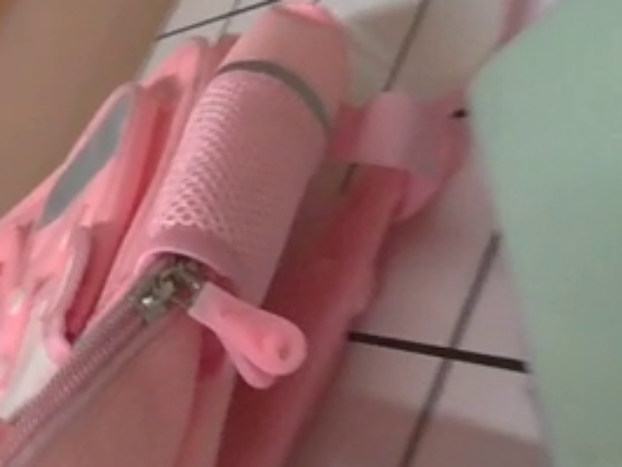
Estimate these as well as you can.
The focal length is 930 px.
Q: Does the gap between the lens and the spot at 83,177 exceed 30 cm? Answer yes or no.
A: Yes
